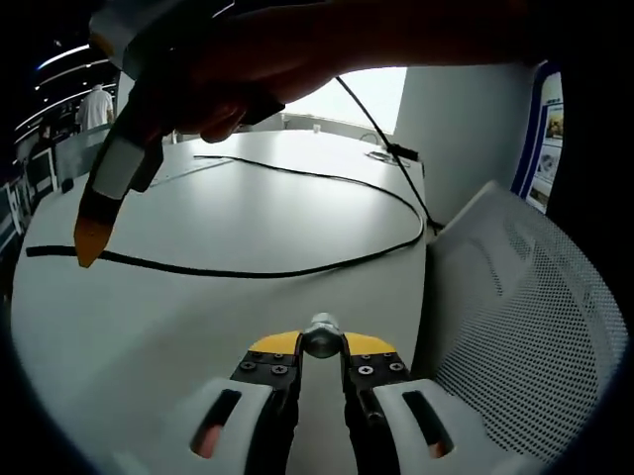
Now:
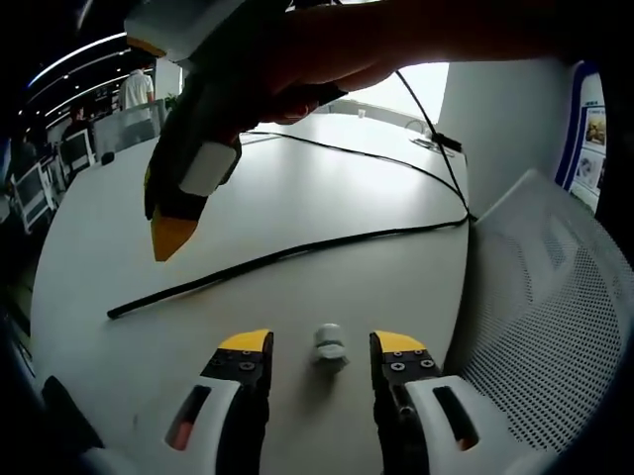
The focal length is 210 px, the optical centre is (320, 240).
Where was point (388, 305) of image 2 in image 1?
hidden
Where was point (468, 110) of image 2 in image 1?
[424, 118]
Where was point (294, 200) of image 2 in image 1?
[248, 235]
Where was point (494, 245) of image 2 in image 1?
[454, 261]
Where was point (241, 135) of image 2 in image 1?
[196, 160]
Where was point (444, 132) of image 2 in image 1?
[399, 142]
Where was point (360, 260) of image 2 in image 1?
[315, 296]
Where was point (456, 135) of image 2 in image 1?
[412, 145]
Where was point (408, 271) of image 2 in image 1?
[365, 301]
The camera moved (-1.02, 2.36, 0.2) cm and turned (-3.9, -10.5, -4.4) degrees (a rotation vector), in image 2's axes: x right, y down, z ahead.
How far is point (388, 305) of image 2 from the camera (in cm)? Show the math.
Match in image 1: hidden, so can't triangulate
Depth ≈ 16.8 cm
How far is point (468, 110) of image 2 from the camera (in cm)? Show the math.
Match in image 1: (424, 118)
Lens distortion: too large to triangulate
Depth ≈ 153.8 cm
